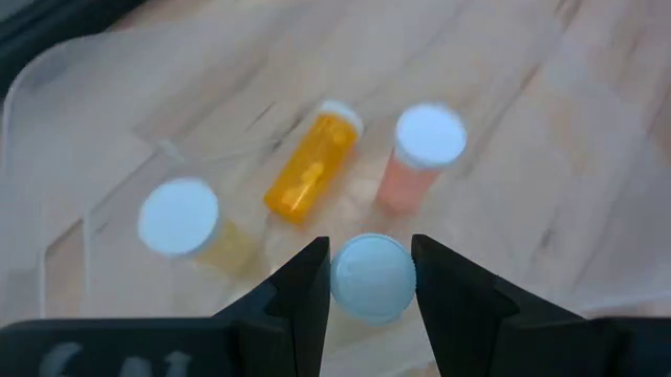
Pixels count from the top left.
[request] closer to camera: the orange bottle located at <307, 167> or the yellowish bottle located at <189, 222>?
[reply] the yellowish bottle
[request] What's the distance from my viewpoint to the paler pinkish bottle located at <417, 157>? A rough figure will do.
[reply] 13 centimeters
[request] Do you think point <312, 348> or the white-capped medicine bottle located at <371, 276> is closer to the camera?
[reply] point <312, 348>
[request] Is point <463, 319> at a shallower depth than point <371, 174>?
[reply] yes
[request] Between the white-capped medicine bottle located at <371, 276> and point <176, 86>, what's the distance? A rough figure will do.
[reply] 18 centimeters
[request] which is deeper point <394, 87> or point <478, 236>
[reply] point <394, 87>
